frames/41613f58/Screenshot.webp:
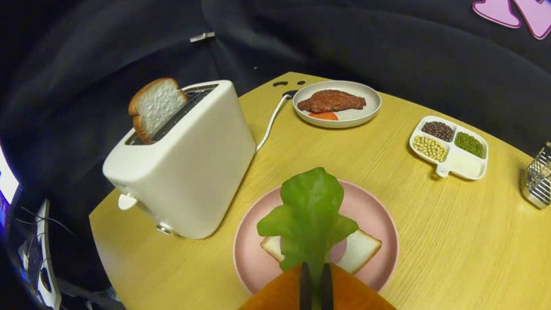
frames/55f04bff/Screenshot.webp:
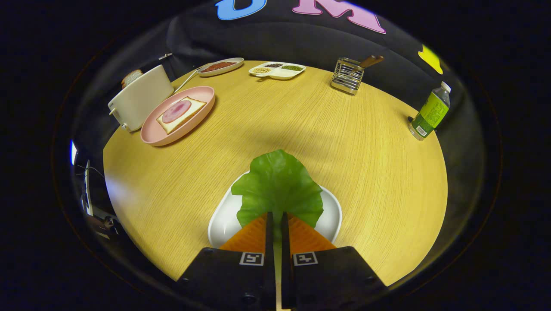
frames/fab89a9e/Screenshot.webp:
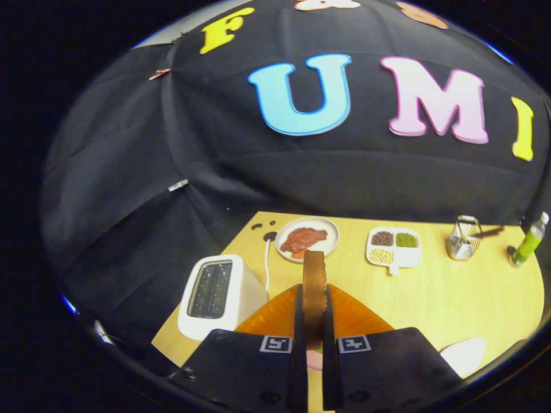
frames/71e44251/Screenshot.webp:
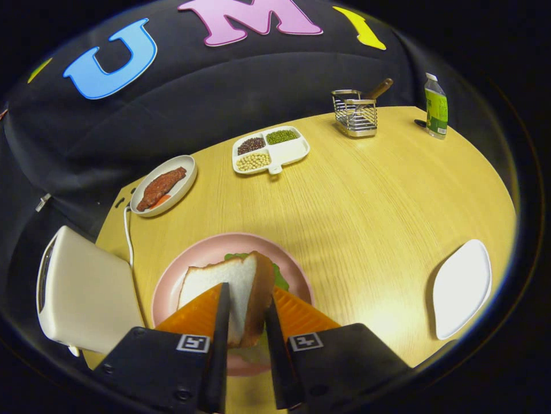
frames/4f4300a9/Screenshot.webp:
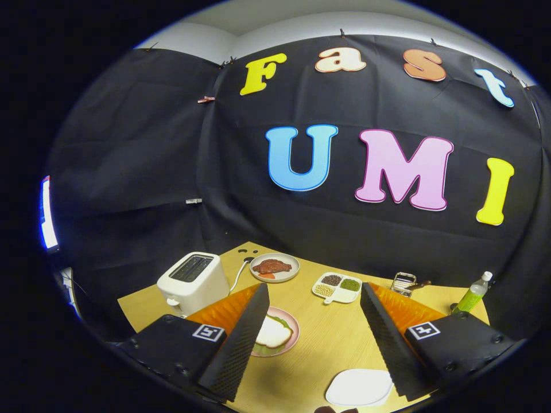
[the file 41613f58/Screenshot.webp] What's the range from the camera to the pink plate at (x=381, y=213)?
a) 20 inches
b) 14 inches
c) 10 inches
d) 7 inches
c

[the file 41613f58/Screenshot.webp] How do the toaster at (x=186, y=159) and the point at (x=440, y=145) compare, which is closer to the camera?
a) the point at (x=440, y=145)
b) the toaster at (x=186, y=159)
b

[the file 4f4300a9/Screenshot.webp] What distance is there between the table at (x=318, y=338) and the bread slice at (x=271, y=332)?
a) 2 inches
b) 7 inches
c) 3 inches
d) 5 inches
d

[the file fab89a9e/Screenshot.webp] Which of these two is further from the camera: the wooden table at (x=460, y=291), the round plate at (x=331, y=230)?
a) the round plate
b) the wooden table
a

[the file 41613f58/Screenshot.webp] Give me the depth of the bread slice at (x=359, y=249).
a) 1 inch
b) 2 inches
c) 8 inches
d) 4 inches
c

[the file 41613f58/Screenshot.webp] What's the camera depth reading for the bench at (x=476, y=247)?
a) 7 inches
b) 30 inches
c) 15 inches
a

